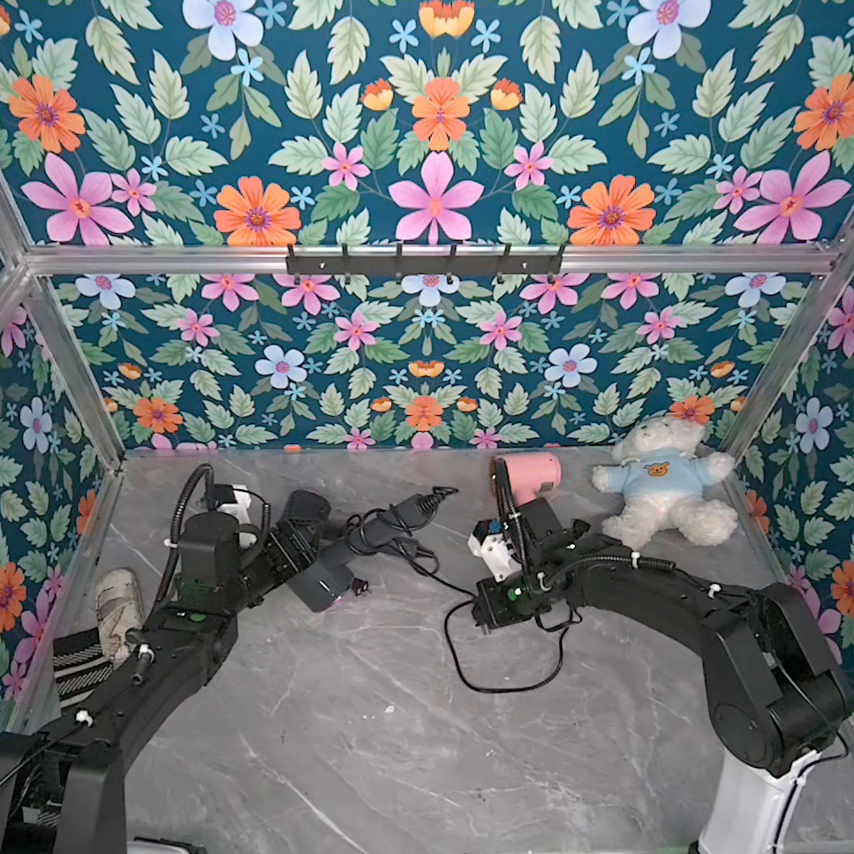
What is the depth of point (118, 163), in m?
0.854
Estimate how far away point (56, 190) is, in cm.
88.3
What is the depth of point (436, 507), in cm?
75.8
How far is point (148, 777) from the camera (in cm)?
85.9
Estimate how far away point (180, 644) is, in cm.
60.8
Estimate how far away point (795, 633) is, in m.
0.524
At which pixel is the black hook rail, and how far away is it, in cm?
(345, 265), 93.4 cm
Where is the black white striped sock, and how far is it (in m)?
(71, 651), 0.962 m
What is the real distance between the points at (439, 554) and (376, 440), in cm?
29.2
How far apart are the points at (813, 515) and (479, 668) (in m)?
0.598
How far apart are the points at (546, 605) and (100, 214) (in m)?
0.815
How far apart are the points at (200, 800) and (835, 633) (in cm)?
96.2
